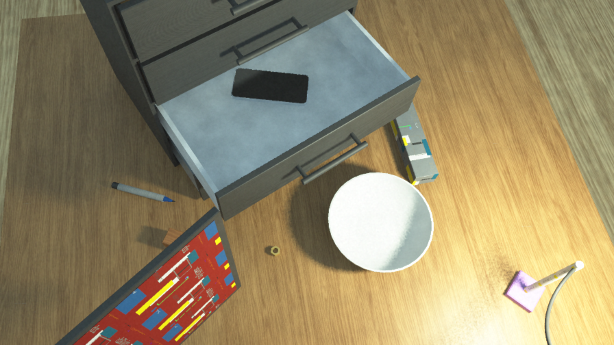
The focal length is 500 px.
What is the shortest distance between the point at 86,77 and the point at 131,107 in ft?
0.436

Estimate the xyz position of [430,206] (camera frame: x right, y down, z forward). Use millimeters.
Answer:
(249, 69, 1012)

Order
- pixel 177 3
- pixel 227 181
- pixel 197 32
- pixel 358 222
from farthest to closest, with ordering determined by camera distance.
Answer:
1. pixel 358 222
2. pixel 227 181
3. pixel 197 32
4. pixel 177 3

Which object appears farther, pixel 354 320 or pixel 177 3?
pixel 354 320

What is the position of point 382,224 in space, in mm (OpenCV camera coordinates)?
(148, 103, 985)

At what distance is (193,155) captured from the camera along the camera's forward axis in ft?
2.651

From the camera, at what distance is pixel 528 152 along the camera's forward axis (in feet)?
3.542

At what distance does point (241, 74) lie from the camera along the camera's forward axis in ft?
3.181

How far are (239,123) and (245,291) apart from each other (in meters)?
0.312

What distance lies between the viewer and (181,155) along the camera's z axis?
93.0 centimetres

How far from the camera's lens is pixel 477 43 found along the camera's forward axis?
47.41 inches

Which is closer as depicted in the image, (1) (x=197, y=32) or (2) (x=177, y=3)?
(2) (x=177, y=3)

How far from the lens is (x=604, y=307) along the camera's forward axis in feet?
3.087

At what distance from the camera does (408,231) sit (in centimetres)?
97.5

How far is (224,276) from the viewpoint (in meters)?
0.669

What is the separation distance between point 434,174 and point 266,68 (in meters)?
0.397

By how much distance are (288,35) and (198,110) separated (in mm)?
239

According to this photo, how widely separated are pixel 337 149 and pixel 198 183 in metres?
0.260

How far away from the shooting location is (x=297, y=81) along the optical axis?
970 millimetres

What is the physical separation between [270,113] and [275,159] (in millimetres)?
181

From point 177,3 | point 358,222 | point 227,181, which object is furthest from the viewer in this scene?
point 358,222

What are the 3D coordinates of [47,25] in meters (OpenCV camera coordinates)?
(-0.602, -0.341, 1.158)
